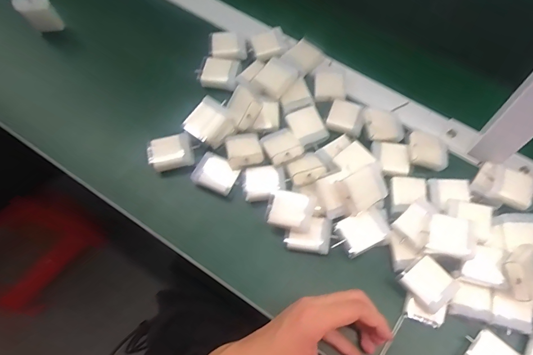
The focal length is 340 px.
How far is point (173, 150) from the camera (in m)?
0.419
